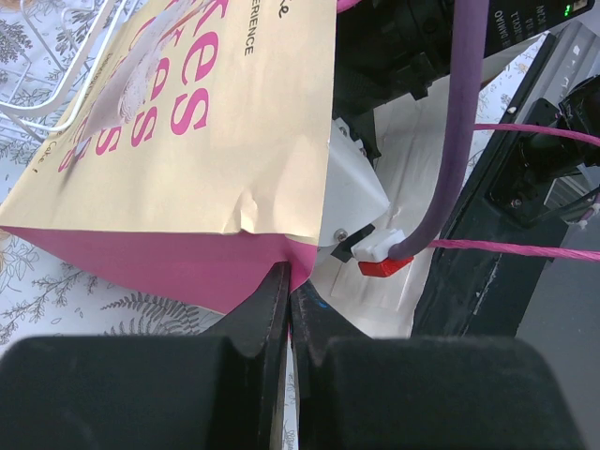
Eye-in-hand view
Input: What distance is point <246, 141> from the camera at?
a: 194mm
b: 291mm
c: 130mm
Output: c
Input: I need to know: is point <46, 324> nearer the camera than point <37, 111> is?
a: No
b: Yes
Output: a
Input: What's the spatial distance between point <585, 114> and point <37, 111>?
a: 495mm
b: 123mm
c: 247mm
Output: a
